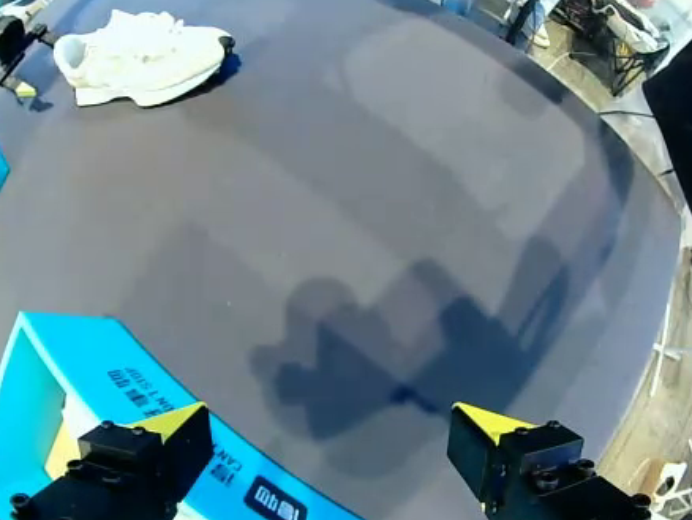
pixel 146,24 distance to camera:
29.1 cm
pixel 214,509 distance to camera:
16.4 cm
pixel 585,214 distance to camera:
34.9 cm
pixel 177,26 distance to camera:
31.2 cm
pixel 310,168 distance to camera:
34.7 cm
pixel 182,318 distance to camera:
31.3 cm
